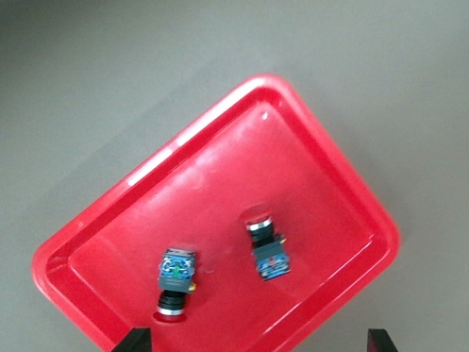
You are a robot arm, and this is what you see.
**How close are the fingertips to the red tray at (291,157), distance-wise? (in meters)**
Roughly 0.283 meters.

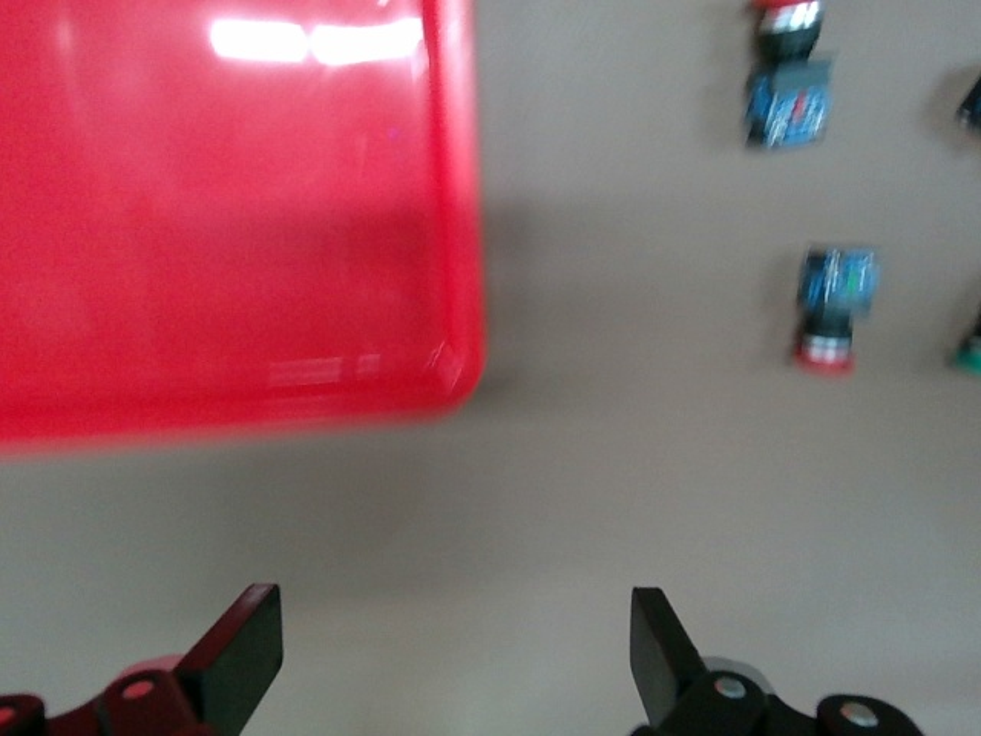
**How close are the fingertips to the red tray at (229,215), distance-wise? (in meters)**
Roughly 0.261 meters.

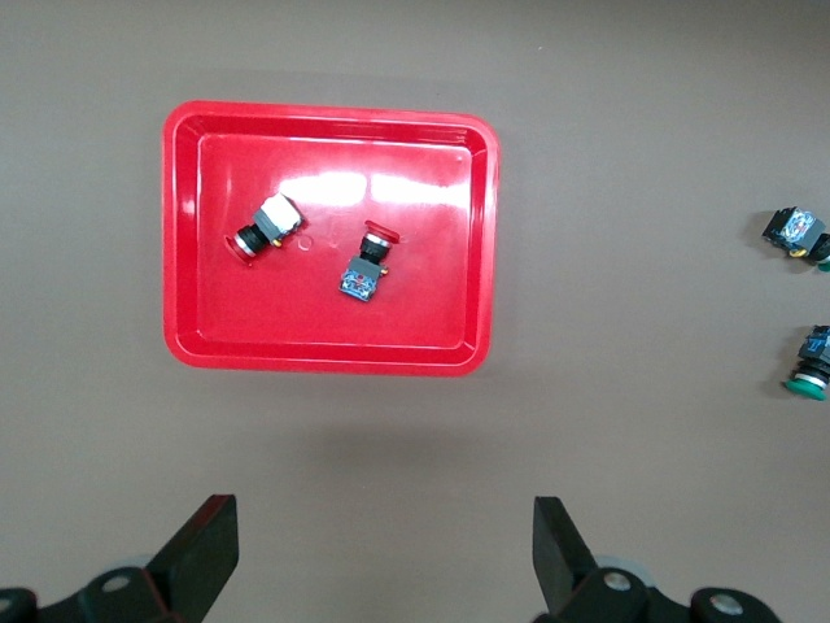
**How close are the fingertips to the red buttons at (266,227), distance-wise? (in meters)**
Roughly 0.393 meters.

